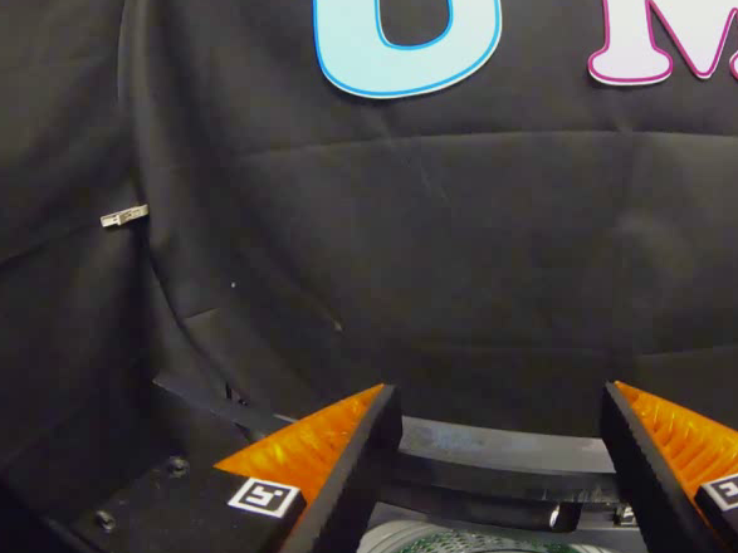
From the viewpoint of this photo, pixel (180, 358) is 92.4 cm away.
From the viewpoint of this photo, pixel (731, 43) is 29.9 cm away.
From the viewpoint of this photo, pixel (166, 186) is 77.3 cm away.
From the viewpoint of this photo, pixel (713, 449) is 7.6 cm away.
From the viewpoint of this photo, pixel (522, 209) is 53.3 cm away.
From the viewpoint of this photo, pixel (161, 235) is 81.5 cm away.
